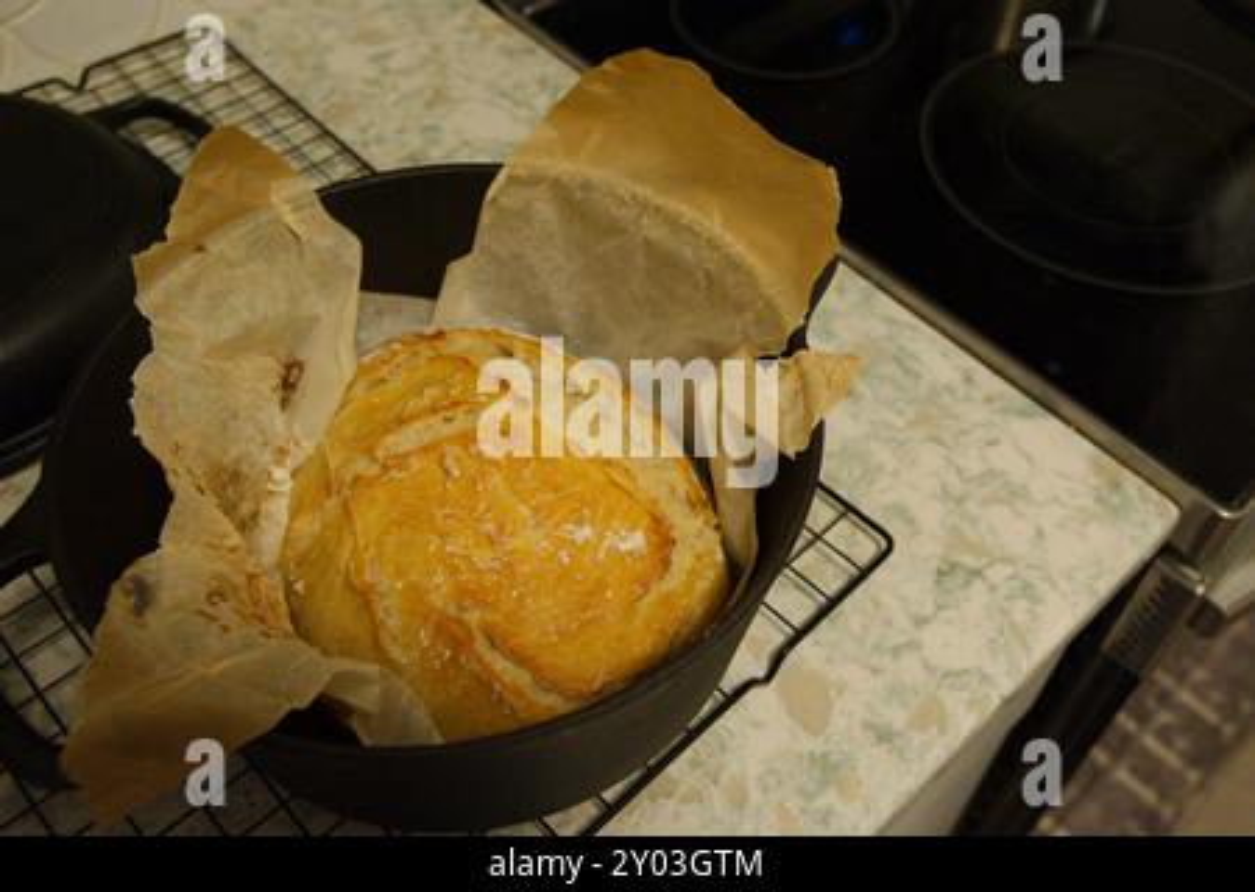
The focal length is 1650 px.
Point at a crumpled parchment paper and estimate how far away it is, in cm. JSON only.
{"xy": [283, 363], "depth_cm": 71.0}
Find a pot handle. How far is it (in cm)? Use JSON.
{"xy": [151, 112], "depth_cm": 92.2}
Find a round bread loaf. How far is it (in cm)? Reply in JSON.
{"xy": [492, 547], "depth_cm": 64.7}
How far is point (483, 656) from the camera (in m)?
0.635
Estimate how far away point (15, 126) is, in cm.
83.7
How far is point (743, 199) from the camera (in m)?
0.689
